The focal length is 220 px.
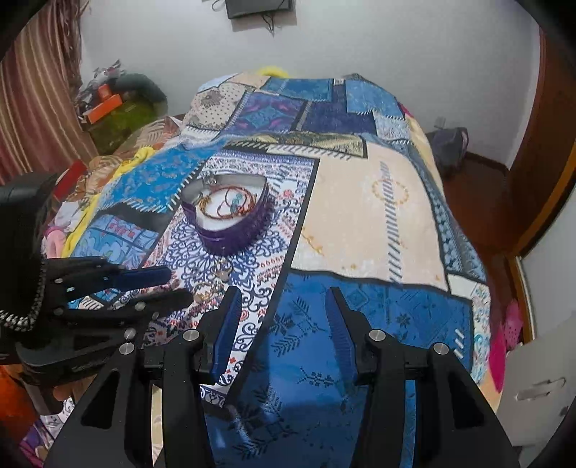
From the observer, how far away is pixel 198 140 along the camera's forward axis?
20.98 inches

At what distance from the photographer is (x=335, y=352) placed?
13.5 cm

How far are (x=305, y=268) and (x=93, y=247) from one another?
29.8cm

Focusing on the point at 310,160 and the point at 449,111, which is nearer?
the point at 310,160

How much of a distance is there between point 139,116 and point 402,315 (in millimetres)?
1983

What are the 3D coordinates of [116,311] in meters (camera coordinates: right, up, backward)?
(-0.104, -0.046, -0.107)

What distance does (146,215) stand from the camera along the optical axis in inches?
10.99

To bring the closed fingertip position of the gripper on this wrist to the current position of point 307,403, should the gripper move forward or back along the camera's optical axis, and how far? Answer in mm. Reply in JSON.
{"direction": "back", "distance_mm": 23}

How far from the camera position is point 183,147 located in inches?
19.30

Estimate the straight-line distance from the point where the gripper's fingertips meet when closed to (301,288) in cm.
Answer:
5.8

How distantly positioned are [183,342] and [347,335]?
6.4cm

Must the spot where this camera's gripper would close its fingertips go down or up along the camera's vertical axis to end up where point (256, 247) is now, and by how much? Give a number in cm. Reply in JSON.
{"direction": "up", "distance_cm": 2.7}

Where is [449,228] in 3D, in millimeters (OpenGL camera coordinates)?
(222, 13, -233)

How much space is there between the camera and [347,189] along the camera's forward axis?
0.915 ft

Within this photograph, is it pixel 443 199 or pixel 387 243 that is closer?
pixel 387 243

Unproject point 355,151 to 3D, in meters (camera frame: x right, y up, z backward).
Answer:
(0.125, 0.146, -0.341)

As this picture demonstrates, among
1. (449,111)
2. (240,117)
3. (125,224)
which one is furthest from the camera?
(449,111)

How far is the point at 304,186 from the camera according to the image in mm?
285

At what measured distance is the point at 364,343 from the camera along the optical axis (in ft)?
0.239

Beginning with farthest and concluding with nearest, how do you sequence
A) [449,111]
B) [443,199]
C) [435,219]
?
[449,111] > [443,199] > [435,219]

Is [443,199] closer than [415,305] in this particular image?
No

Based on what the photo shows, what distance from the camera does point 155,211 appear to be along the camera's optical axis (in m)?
0.280

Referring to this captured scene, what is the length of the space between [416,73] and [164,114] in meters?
1.990

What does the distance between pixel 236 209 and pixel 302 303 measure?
0.397 ft

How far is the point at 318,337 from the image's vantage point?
0.145 m

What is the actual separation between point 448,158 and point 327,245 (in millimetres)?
1386

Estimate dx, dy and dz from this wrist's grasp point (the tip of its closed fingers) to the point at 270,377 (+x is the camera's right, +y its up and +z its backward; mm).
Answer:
(-8, -52, 8)
